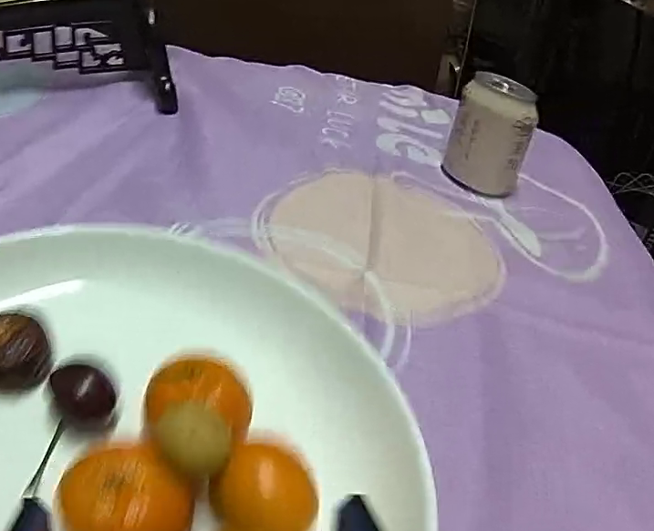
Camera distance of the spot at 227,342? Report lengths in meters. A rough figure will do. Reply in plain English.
The camera is separated from the spot at 227,342 by 0.24 m.
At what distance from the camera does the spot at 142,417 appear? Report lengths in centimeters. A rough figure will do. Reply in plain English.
Along the camera's viewing axis, the spot at 142,417 is 19 cm out.
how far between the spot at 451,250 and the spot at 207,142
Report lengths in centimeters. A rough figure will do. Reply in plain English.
The actual distance between the spot at 451,250 and the spot at 207,142 is close to 20 cm.
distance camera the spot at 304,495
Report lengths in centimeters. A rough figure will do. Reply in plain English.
The camera sees the spot at 304,495 at a depth of 17 cm.
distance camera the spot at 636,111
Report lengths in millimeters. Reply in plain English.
The distance between the lens and the spot at 636,111 is 1011 mm.
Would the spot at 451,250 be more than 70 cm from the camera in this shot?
No
